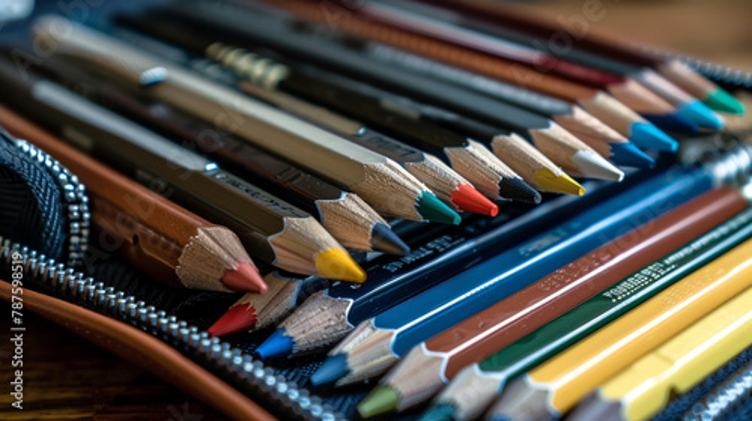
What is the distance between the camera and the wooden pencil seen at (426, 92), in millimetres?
Maybe 278 millimetres.
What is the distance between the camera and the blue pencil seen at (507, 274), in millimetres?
Maybe 232 millimetres.
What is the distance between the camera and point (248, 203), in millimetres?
Maybe 234 millimetres.
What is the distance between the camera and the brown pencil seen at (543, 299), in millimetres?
Maybe 224 millimetres.
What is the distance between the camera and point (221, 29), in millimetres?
Maybe 320 millimetres.
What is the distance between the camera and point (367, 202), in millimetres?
Maybe 235 millimetres.
